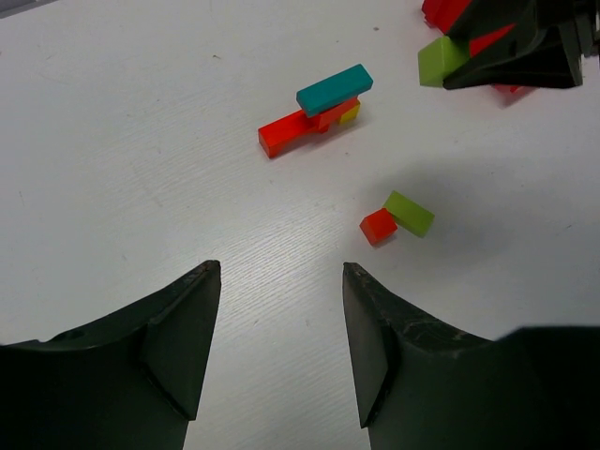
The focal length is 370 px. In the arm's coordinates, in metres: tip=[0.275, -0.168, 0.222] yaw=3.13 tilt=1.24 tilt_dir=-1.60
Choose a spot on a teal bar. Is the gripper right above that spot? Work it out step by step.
Teal bar: pixel (325, 94)
Going straight down, the gripper lands at: (271, 323)
Error right in the picture ≈ 0.046 m
Error up in the picture ≈ 0.213 m
Picture right, in the arm's axes = (cos(yaw), sin(yaw)) = (cos(3.13), sin(3.13)) = (-1.000, 0.012)
Picture up, in the arm's axes = (-sin(yaw), cos(yaw)) = (-0.012, -1.000)
Move = error right × picture right + error up × picture up = 0.046 × (-1.000, 0.012) + 0.213 × (-0.012, -1.000) = (-0.049, -0.212) m
Goal = tip + move = (0.275, -0.168) + (-0.049, -0.212) = (0.226, -0.380) m
Length of the move = √((-0.049)² + (-0.212)²) = 0.218 m
Lined up (within 0.02 m)? 0.218 ≥ 0.02, so no
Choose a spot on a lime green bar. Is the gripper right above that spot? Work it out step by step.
Lime green bar: pixel (411, 216)
Going straight down, the gripper lands at: (271, 323)
Error right in the picture ≈ 0.139 m
Error up in the picture ≈ 0.108 m
Picture right, in the arm's axes = (cos(yaw), sin(yaw)) = (cos(3.13), sin(3.13)) = (-1.000, 0.012)
Picture up, in the arm's axes = (-sin(yaw), cos(yaw)) = (-0.012, -1.000)
Move = error right × picture right + error up × picture up = 0.139 × (-1.000, 0.012) + 0.108 × (-0.012, -1.000) = (-0.140, -0.106) m
Goal = tip + move = (0.275, -0.168) + (-0.140, -0.106) = (0.135, -0.274) m
Length of the move = √((-0.140)² + (-0.106)²) = 0.176 m
Lined up (within 0.02 m)? 0.176 ≥ 0.02, so no
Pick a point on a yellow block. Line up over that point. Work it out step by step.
Yellow block: pixel (352, 112)
Going straight down, the gripper lands at: (271, 323)
Error right in the picture ≈ 0.083 m
Error up in the picture ≈ 0.227 m
Picture right, in the arm's axes = (cos(yaw), sin(yaw)) = (cos(3.13), sin(3.13)) = (-1.000, 0.012)
Picture up, in the arm's axes = (-sin(yaw), cos(yaw)) = (-0.012, -1.000)
Move = error right × picture right + error up × picture up = 0.083 × (-1.000, 0.012) + 0.227 × (-0.012, -1.000) = (-0.086, -0.226) m
Goal = tip + move = (0.275, -0.168) + (-0.086, -0.226) = (0.189, -0.394) m
Length of the move = √((-0.086)² + (-0.226)²) = 0.242 m
Lined up already (within 0.02 m)? 0.242 ≥ 0.02, so no
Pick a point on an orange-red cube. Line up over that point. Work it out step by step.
Orange-red cube: pixel (378, 225)
Going straight down, the gripper lands at: (271, 323)
Error right in the picture ≈ 0.100 m
Error up in the picture ≈ 0.092 m
Picture right, in the arm's axes = (cos(yaw), sin(yaw)) = (cos(3.13), sin(3.13)) = (-1.000, 0.012)
Picture up, in the arm's axes = (-sin(yaw), cos(yaw)) = (-0.012, -1.000)
Move = error right × picture right + error up × picture up = 0.100 × (-1.000, 0.012) + 0.092 × (-0.012, -1.000) = (-0.101, -0.091) m
Goal = tip + move = (0.275, -0.168) + (-0.101, -0.091) = (0.174, -0.259) m
Length of the move = √((-0.101)² + (-0.091)²) = 0.136 m
Lined up already (within 0.02 m)? 0.136 ≥ 0.02, so no
